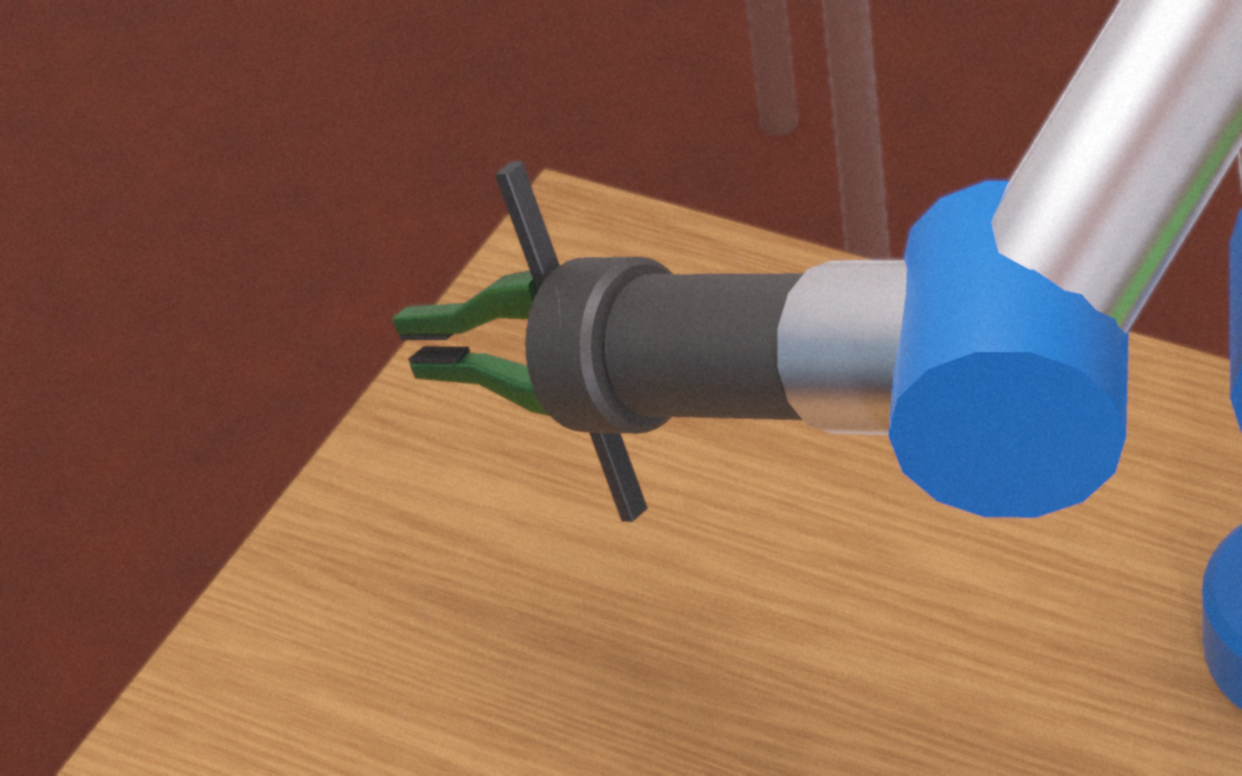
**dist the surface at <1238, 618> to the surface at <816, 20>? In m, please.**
Roughly 1.80 m.

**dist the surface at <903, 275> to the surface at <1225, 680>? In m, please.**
Roughly 0.27 m.

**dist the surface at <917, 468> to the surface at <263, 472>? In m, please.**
Roughly 1.71 m.

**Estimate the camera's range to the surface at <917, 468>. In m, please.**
Roughly 1.26 m.

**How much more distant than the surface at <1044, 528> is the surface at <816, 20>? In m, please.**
Roughly 1.67 m.

